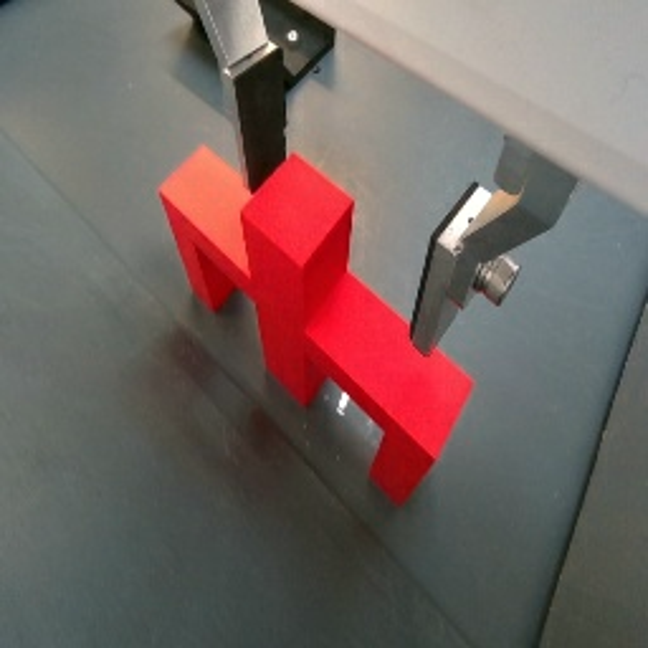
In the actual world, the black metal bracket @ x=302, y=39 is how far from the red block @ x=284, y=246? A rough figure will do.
around 26 centimeters

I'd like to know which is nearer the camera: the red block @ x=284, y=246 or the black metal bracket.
the red block

